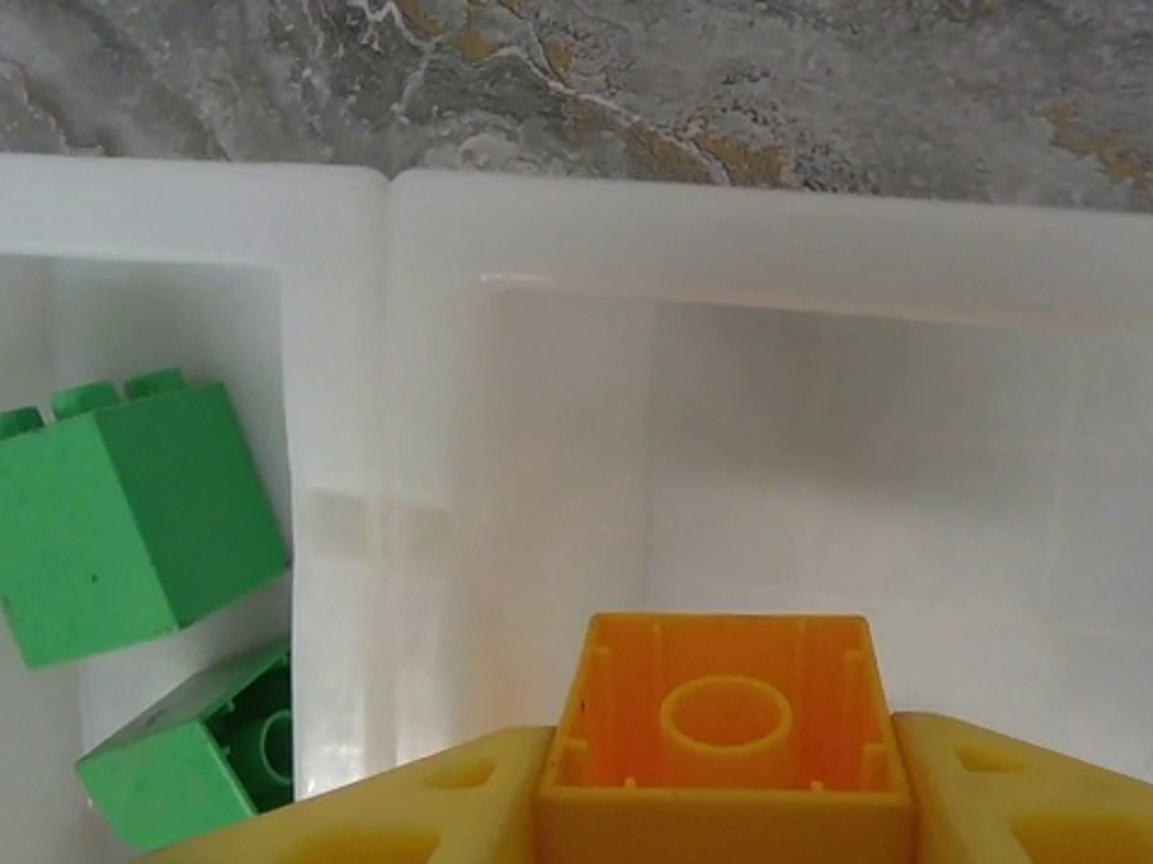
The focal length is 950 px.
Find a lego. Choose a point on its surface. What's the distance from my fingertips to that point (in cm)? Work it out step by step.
Where the fingertips would meet: at (726, 767), depth ≈ 9.3 cm
Lego: at (122, 519), depth ≈ 15.0 cm
Ahead = object depth - fingertip depth = 15.0 - 9.3 = 5.7 cm
Right of the fingertips ≈ -9.6 cm
Down from the fingertips ≈ -1.8 cm
Total distance = √(ahead² + right² + down²) = √(5.7² + (-9.6)² + (-1.8)²) = 11.3 cm
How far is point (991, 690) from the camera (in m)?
0.164
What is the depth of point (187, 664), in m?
0.190
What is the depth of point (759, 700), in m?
0.100
